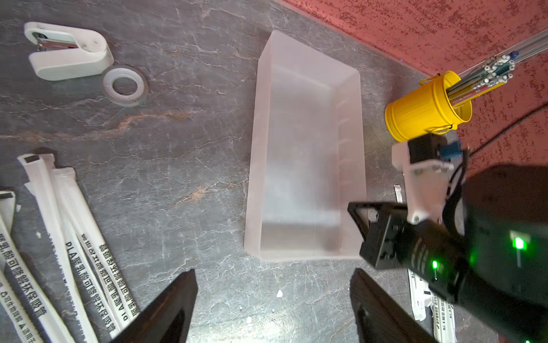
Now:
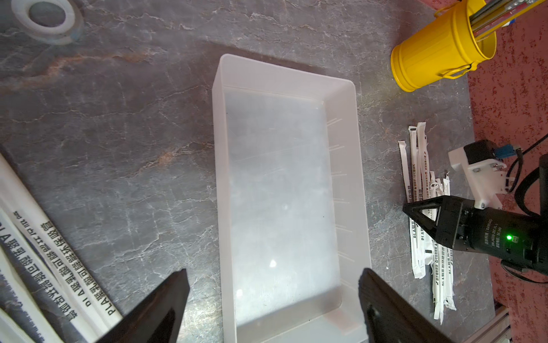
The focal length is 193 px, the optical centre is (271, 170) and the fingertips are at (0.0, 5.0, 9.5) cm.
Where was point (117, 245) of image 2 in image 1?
[152, 267]
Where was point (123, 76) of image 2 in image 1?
[171, 129]
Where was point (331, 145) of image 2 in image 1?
[341, 180]
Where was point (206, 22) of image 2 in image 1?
[235, 88]
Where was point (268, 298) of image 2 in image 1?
[275, 327]
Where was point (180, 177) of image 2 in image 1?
[207, 210]
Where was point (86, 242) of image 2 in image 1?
[129, 263]
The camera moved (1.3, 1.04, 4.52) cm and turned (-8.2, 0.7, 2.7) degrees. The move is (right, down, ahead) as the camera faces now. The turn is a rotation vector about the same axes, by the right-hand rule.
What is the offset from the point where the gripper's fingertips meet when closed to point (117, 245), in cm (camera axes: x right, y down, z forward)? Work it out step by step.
Same point in image 1: (152, 267)
Lens distortion: small
With the camera's turn undone = (152, 267) rotated by (8.2, -0.7, -2.7) degrees = (160, 240)
Parallax in x = 160 − 117 = 43 px
Pixels from centre = 160 − 271 = -111 px
Depth = (focal length × move right − pixels from centre × move ahead) / parallax = (193 × 1.3 − (-111) × 4.52) / 43 = (250.9 − (-501.72)) / 43 = 752.62 / 43 = 17.5 cm
Right of the camera ≈ -14.1 cm
Down from the camera ≈ 6.5 cm
From the fingertips = (right, down, depth) − fingertips = (-14.1, 6.5, 17.5) − (0.0, 5.0, 9.5) = (-14.1, 1.5, 8.0) cm
Between the fingers? no
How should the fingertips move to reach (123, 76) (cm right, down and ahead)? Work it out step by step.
Same point in image 1: (171, 129)
Lens distortion: small
With the camera's turn undone = (171, 129) rotated by (8.2, -0.7, -2.7) degrees = (161, 104)
Parallax in x = 161 − 123 = 38 px
Pixels from centre = 161 − 271 = -110 px
Depth = (focal length × move right − pixels from centre × move ahead) / parallax = (193 × 1.3 − (-110) × 4.52) / 38 = (250.9 − (-497.2)) / 38 = 748.1 / 38 = 19.7 cm
Right of the camera ≈ -15.2 cm
Down from the camera ≈ -9.0 cm
From the fingertips = (right, down, depth) − fingertips = (-15.2, -9.0, 19.7) − (0.0, 5.0, 9.5) = (-15.2, -14.0, 10.2) cm
Between the fingers? no
